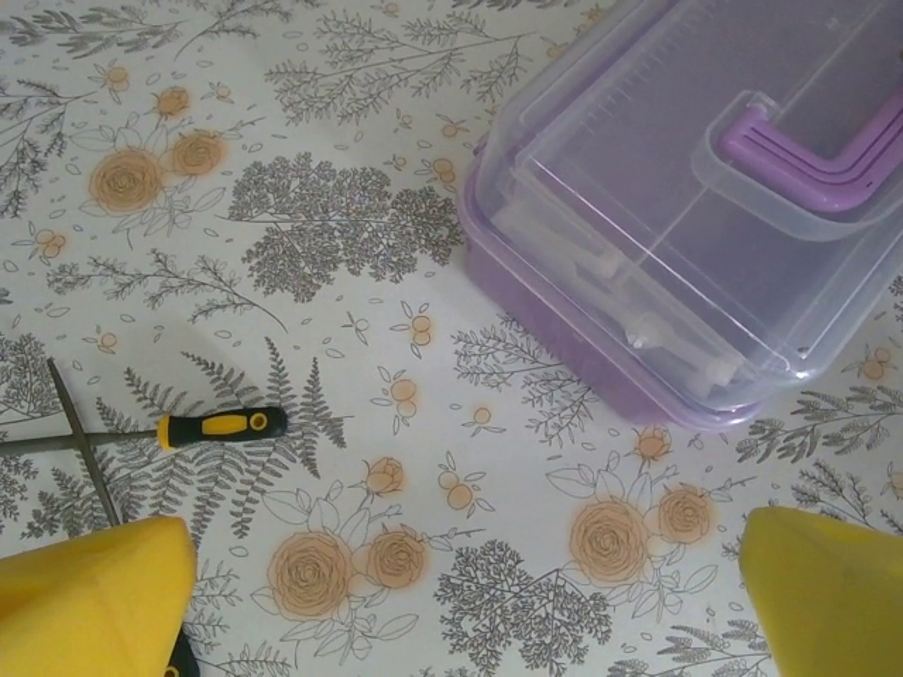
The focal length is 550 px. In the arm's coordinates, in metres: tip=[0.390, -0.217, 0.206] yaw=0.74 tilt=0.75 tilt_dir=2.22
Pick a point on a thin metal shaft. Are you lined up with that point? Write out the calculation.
Thin metal shaft: pixel (67, 402)
Where the gripper would land, going straight down: (435, 517)
Offset right in the picture ≈ -0.183 m
Offset up in the picture ≈ 0.056 m
Picture right, in the arm's axes = (cos(yaw), sin(yaw)) = (cos(0.74), sin(0.74)) = (0.738, 0.674)
Picture up, in the arm's axes = (-sin(yaw), cos(yaw)) = (-0.674, 0.738)
Move = offset right * picture right + offset up * picture up = -0.183 * (0.738, 0.674) + 0.056 * (-0.674, 0.738) = (-0.173, -0.082) m
Target = tip + move = (0.390, -0.217) + (-0.173, -0.082) = (0.217, -0.299) m
Length of the move = sqrt((-0.173)^2 + (-0.082)^2) = 0.191 m
Lined up (within 0.02 m)? 0.191 >= 0.02, so no
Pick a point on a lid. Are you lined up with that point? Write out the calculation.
Lid: pixel (697, 175)
Where the gripper would land, going straight down: (435, 517)
Offset right in the picture ≈ 0.090 m
Offset up in the picture ≈ 0.117 m
Picture right, in the arm's axes = (cos(yaw), sin(yaw)) = (cos(0.74), sin(0.74)) = (0.738, 0.674)
Picture up, in the arm's axes = (-sin(yaw), cos(yaw)) = (-0.674, 0.738)
Move = offset right * picture right + offset up * picture up = 0.090 * (0.738, 0.674) + 0.117 * (-0.674, 0.738) = (-0.012, 0.147) m
Target = tip + move = (0.390, -0.217) + (-0.012, 0.147) = (0.378, -0.070) m
Length of the move = sqrt((-0.012)^2 + 0.147^2) = 0.147 m
Lined up (within 0.02 m)? 0.147 >= 0.02, so no
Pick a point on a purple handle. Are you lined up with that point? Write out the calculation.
Purple handle: pixel (833, 186)
Where the gripper would land, going straight down: (435, 517)
Offset right in the picture ≈ 0.135 m
Offset up in the picture ≈ 0.111 m
Picture right, in the arm's axes = (cos(yaw), sin(yaw)) = (cos(0.74), sin(0.74)) = (0.738, 0.674)
Picture up, in the arm's axes = (-sin(yaw), cos(yaw)) = (-0.674, 0.738)
Move = offset right * picture right + offset up * picture up = 0.135 * (0.738, 0.674) + 0.111 * (-0.674, 0.738) = (0.025, 0.173) m
Target = tip + move = (0.390, -0.217) + (0.025, 0.173) = (0.415, -0.044) m
Length of the move = sqrt(0.025^2 + 0.173^2) = 0.175 m
Lined up (within 0.02 m)? 0.175 >= 0.02, so no
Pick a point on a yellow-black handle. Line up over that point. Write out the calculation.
Yellow-black handle: pixel (249, 423)
Where the gripper would land, going straight down: (435, 517)
Offset right in the picture ≈ -0.091 m
Offset up in the picture ≈ 0.045 m
Picture right, in the arm's axes = (cos(yaw), sin(yaw)) = (cos(0.74), sin(0.74)) = (0.738, 0.674)
Picture up, in the arm's axes = (-sin(yaw), cos(yaw)) = (-0.674, 0.738)
Move = offset right * picture right + offset up * picture up = -0.091 * (0.738, 0.674) + 0.045 * (-0.674, 0.738) = (-0.097, -0.028) m
Target = tip + move = (0.390, -0.217) + (-0.097, -0.028) = (0.293, -0.245) m
Length of the move = sqrt((-0.097)^2 + (-0.028)^2) = 0.101 m
Lined up to begin with (within 0.02 m)? 0.101 >= 0.02, so no
